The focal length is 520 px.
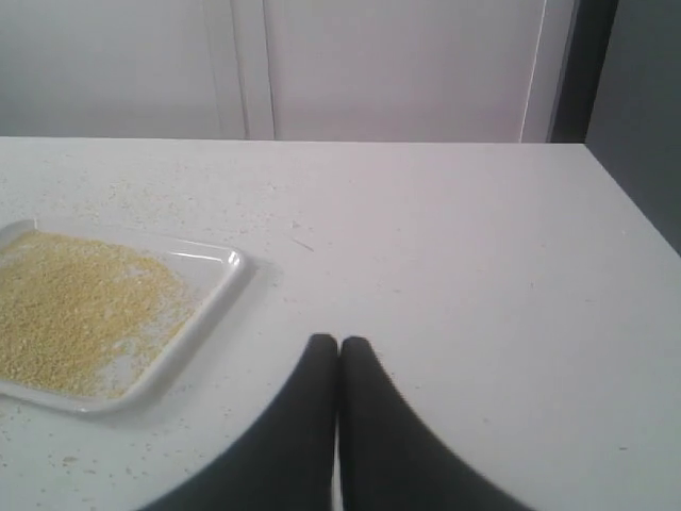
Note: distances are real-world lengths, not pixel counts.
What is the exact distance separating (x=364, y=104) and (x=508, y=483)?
0.636 metres

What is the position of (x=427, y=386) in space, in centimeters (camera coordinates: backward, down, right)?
(-34.8, 10.2, 5.8)

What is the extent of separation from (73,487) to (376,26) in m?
0.672

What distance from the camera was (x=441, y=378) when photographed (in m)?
0.354

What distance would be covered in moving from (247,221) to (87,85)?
19.18 inches

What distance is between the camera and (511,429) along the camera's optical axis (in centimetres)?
31.8

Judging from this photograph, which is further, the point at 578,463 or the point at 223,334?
the point at 223,334

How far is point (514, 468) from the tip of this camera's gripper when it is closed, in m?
0.225

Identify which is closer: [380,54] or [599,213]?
[599,213]

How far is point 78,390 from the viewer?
0.360 meters

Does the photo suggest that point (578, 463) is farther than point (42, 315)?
No

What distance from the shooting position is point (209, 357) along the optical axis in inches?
15.00

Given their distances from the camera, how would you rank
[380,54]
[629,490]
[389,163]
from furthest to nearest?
[380,54] > [389,163] > [629,490]

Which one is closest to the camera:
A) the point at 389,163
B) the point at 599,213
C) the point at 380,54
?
the point at 599,213

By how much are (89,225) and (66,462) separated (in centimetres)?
29.6

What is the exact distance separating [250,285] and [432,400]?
0.188 m

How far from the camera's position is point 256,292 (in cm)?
44.4

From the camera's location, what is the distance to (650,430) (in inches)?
12.35

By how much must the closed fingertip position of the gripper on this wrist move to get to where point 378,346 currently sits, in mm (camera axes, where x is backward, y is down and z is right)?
(-262, 51, 29)

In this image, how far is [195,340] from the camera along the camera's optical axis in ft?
1.302

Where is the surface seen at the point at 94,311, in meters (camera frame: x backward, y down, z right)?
(-0.429, 0.064, -0.198)

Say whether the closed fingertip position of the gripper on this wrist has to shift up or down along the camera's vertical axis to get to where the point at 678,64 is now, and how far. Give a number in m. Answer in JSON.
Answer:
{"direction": "up", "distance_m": 0.195}

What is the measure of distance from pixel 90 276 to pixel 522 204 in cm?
42.6

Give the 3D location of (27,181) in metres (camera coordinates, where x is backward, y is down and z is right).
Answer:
(-0.659, -0.064, -0.388)

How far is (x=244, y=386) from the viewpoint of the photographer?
35.5 centimetres

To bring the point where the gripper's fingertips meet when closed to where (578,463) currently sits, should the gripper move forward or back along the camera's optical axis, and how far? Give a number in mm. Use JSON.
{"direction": "forward", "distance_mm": 177}

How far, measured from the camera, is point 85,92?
85.6 cm
